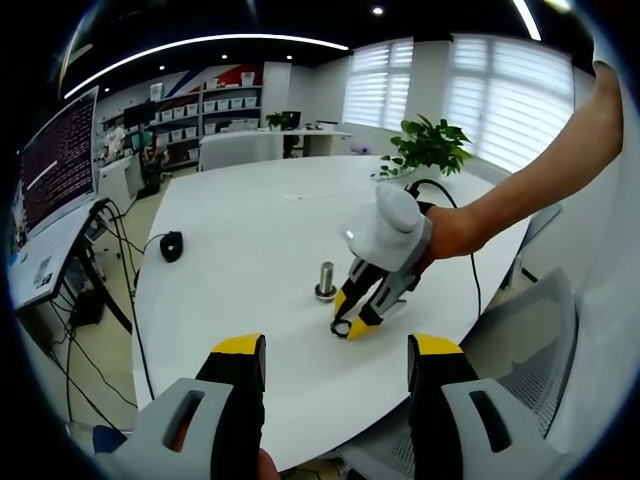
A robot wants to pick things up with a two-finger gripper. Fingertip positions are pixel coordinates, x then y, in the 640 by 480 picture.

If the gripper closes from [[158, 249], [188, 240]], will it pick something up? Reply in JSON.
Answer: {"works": true}

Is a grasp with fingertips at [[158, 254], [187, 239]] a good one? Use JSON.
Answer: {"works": true}

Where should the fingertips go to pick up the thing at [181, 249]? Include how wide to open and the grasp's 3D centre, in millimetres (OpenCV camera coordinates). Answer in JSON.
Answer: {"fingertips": [[158, 252], [187, 243]], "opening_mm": 78, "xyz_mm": [-363, 7, 394]}

